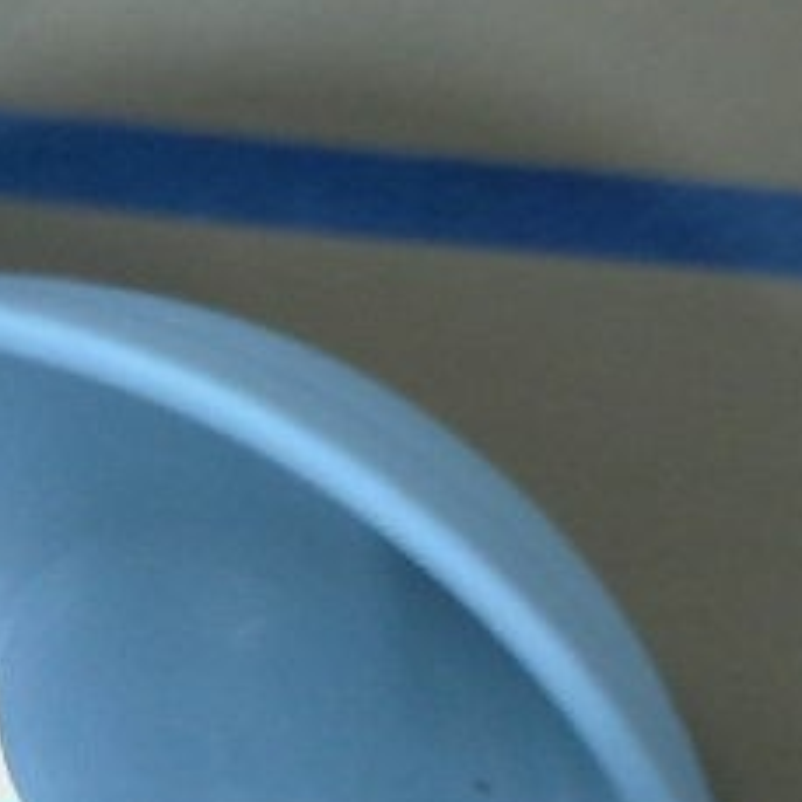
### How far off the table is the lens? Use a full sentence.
The camera is 7.0 inches above the table.

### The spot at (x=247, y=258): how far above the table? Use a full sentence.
Relative to the table, the height of the spot at (x=247, y=258) is 0.0 inches.

